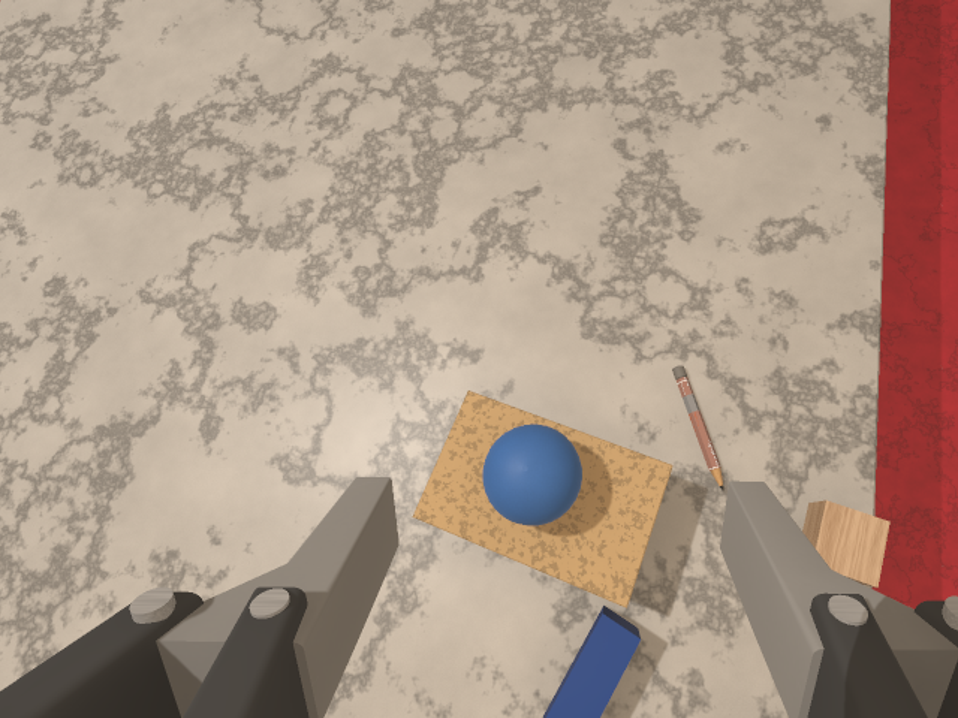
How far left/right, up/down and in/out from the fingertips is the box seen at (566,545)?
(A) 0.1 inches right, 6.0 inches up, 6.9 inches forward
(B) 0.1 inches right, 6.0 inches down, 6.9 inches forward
(B) 0.1 inches right, 6.0 inches down, 6.9 inches forward
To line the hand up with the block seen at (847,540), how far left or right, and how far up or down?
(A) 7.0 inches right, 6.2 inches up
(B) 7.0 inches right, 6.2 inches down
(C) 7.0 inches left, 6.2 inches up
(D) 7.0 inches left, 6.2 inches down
(B) 7.0 inches right, 6.2 inches down
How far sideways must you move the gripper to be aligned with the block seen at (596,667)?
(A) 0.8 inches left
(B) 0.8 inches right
(B) 0.8 inches right
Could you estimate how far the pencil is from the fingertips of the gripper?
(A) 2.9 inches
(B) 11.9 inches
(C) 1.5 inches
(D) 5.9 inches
(B) 11.9 inches
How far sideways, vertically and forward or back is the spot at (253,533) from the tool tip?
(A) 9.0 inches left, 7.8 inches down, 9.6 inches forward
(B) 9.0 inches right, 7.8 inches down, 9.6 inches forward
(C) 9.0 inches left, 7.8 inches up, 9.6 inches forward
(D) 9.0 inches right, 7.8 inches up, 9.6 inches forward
(A) 9.0 inches left, 7.8 inches down, 9.6 inches forward
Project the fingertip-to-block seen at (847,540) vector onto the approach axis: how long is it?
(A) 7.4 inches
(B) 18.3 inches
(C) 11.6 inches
(A) 7.4 inches
